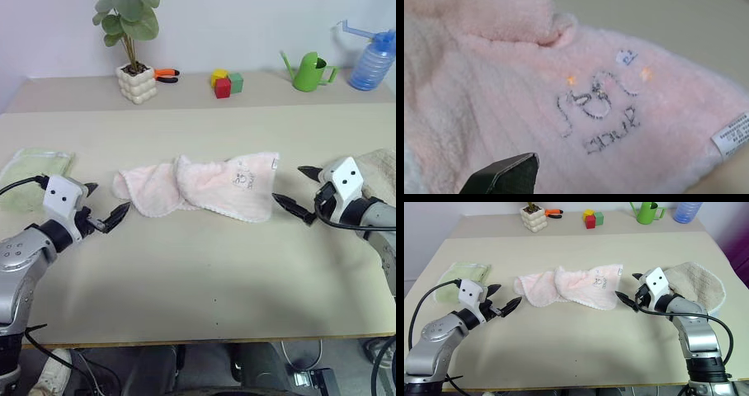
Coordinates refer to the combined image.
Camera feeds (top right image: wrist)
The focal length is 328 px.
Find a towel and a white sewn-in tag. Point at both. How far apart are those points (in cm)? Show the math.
Towel: pixel (526, 109), depth ≈ 18.6 cm
White sewn-in tag: pixel (735, 132), depth ≈ 19.0 cm
Offset across the image ≈ 12.1 cm
Depth offset = 19.0 − 18.6 = 0.4 cm
Total distance = √(offset across the image² + depth offset²) = √(12.1² + 0.4²) = 12.1 cm
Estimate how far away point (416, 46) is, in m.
0.18
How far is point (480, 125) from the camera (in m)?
0.17
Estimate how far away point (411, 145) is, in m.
0.15
